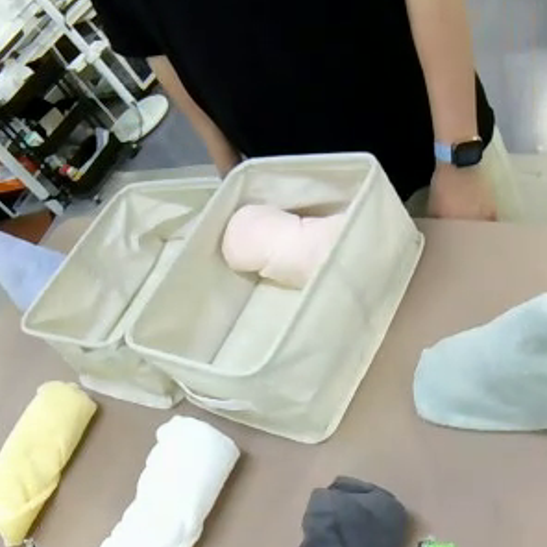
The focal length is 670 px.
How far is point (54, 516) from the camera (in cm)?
84.4
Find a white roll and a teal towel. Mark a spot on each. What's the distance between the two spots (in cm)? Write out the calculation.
White roll: pixel (148, 544), depth ≈ 64.7 cm
Teal towel: pixel (525, 372), depth ≈ 47.1 cm
Offset in the image plane ≈ 34.9 cm
Depth offset = 64.7 − 47.1 = 17.6 cm
Distance = √(offset in the image plane² + depth offset²) = √(34.9² + 17.6²) = 39.1 cm
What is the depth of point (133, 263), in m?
0.996
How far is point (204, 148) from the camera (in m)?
3.043
